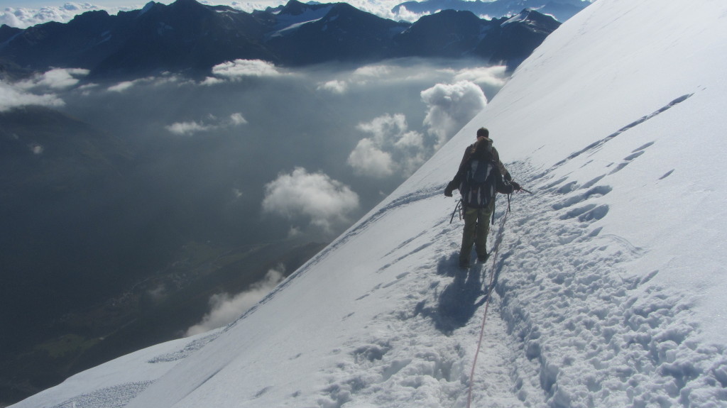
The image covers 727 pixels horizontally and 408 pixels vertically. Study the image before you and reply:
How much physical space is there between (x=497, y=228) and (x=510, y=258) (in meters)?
1.46

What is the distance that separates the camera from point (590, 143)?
28.1 ft

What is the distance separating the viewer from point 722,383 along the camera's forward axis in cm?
282

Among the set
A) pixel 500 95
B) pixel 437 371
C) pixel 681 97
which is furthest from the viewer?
pixel 500 95

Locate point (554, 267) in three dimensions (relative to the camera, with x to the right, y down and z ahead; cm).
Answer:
(262, 87, 530)

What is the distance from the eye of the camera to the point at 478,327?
5.19 m

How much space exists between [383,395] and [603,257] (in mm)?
3143

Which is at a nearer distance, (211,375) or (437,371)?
(437,371)

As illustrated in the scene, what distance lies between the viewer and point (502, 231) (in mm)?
7395

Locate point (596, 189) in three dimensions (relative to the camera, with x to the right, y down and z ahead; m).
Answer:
(3.85, -0.25, 6.38)

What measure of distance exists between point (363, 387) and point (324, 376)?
58cm

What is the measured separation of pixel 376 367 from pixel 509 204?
15.3ft

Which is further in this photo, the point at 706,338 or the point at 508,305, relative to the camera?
the point at 508,305

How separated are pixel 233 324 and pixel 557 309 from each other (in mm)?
14092

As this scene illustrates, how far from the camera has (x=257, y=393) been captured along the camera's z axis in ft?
17.7

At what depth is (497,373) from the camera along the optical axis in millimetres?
4258

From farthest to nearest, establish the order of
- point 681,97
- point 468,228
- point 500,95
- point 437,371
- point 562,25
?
point 562,25, point 500,95, point 681,97, point 468,228, point 437,371

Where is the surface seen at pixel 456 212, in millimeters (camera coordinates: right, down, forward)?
(2335, 213, 9641)

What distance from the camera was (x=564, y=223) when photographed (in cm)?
611

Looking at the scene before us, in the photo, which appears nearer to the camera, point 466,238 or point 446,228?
point 466,238

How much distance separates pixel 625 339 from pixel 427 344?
220 centimetres

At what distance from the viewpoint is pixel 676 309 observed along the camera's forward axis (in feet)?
11.5

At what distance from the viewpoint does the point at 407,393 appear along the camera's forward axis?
420 cm
